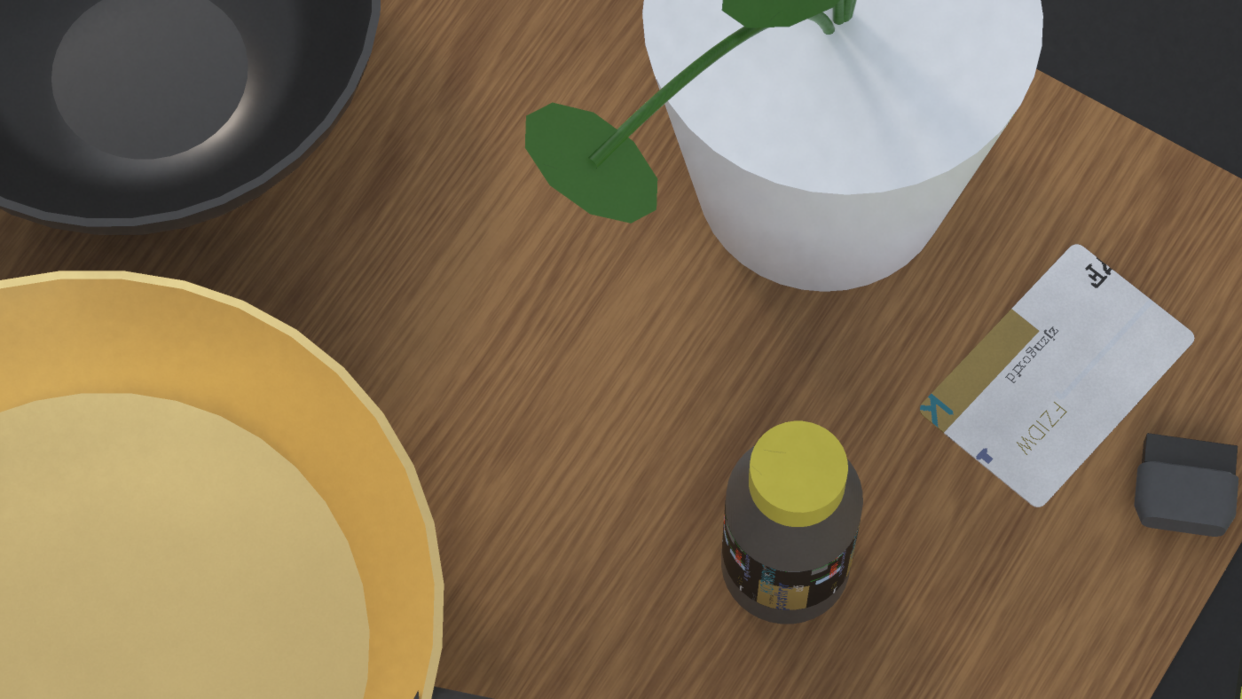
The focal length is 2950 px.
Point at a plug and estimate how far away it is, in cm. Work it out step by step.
Location: (1187, 485)
Opposite edges: (1181, 532), (1193, 439)
Size in pixels = √((1193 - 1181)² + (532 - 439)²) = 94 px
Physical size ≈ 3.2 cm
Depth = focal length × physical size / size in pixels = 2950 × 3.2 / 94 = 100.4 cm
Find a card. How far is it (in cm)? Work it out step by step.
Location: (1057, 375)
Opposite edges: (999, 321), (1115, 427)
Size in pixels = √((1115 - 999)² + (427 - 321)²) = 157 px
Physical size ≈ 5.4 cm
Depth = focal length × physical size / size in pixels = 2950 × 5.4 / 157 = 101.5 cm
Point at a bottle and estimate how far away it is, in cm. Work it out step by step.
Location: (790, 523)
Opposite edges: (724, 511), (857, 533)
Size in pixels = √((857 - 724)² + (533 - 511)²) = 135 px
Physical size ≈ 4.2 cm
Depth = focal length × physical size / size in pixels = 2950 × 4.2 / 135 = 91.8 cm
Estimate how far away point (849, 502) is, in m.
0.917
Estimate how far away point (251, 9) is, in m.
1.063
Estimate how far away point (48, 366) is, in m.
0.997
